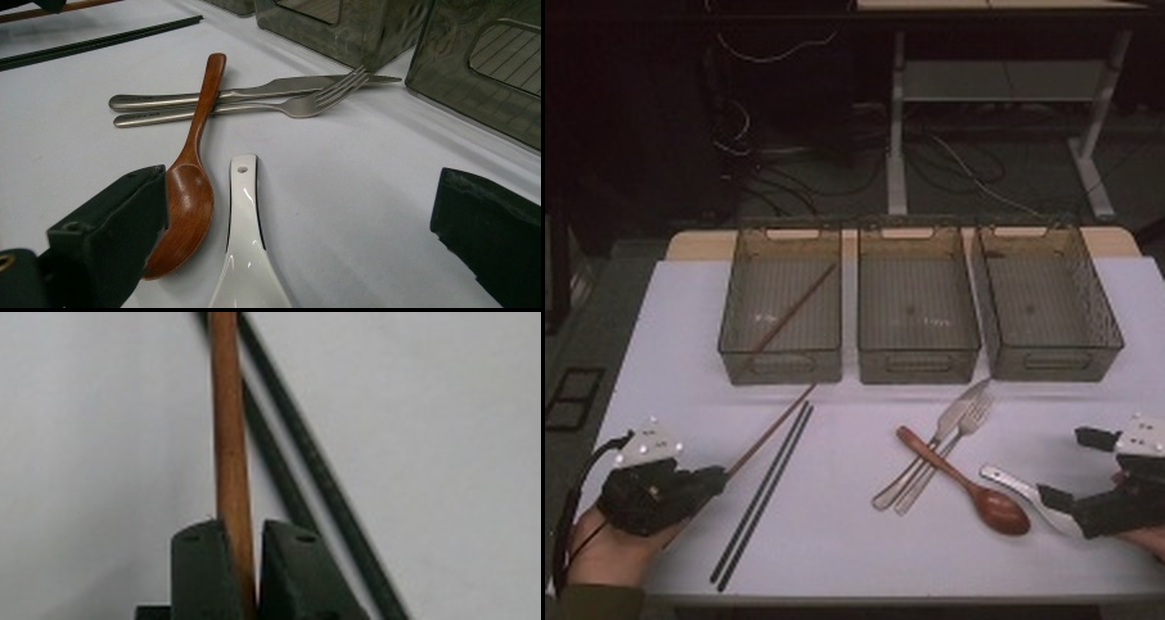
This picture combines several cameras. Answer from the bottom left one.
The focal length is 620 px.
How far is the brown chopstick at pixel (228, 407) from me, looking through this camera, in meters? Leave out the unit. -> 0.137
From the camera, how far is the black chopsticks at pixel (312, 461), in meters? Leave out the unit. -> 0.175
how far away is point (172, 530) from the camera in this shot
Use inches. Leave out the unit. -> 6.0
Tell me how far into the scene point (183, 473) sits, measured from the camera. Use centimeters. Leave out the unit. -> 16.3
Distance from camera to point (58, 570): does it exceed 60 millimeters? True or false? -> true
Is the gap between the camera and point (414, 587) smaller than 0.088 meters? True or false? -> false
